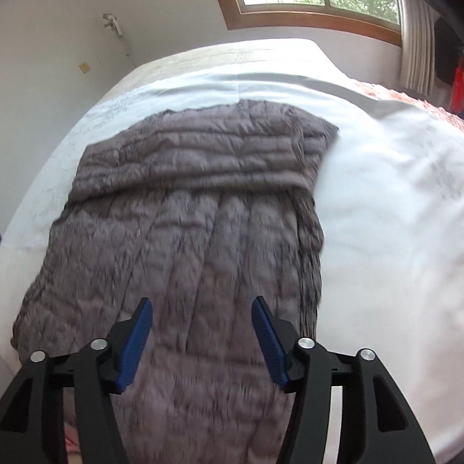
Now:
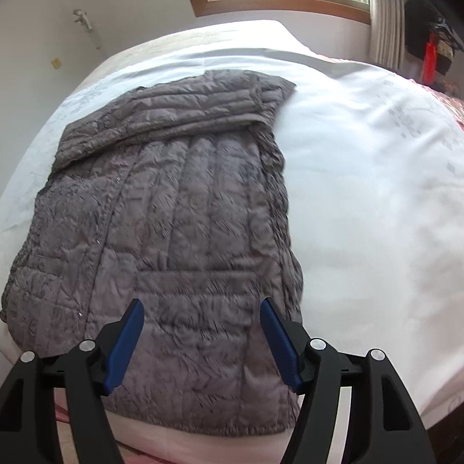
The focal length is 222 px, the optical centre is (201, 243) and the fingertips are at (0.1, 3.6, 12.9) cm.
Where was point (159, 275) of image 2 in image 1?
[177, 359]
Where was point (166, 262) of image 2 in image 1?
[185, 345]
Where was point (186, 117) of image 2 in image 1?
[218, 167]
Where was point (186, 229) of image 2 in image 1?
[209, 316]
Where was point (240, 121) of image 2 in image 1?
[280, 183]
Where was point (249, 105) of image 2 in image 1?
[290, 160]
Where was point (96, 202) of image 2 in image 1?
[113, 257]
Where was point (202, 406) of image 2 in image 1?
out of view
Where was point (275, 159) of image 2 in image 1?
[314, 239]
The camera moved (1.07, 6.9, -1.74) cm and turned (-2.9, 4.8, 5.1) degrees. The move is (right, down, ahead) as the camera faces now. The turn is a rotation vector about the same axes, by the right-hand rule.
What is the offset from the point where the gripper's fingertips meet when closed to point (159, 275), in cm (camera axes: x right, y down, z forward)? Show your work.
In image 1: (177, 359)
Lens distortion: too large to triangulate
Depth ≈ 20.4 cm
Right of the camera ≈ -3.9 cm
Down from the camera ≈ 3.1 cm
Offset = (right, down, depth) - fingertips = (-3.9, 3.1, 20.4) - (0.1, 3.6, 12.9) = (-4.0, -0.5, 7.5) cm
Between the fingers? no
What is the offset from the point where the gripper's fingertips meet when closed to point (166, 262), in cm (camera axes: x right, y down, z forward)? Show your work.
In image 1: (185, 345)
Lens distortion: too large to triangulate
Depth ≈ 20.8 cm
Right of the camera = (x - centre x) · depth / focal length = (166 - 201) · 20.8 / 222 = -3.3 cm
Down from the camera = (y - centre y) · depth / focal length = (262 - 243) · 20.8 / 222 = 1.8 cm
Offset = (right, down, depth) - fingertips = (-3.3, 1.8, 20.8) - (0.1, 3.6, 12.9) = (-3.4, -1.8, 7.9) cm
Between the fingers? no
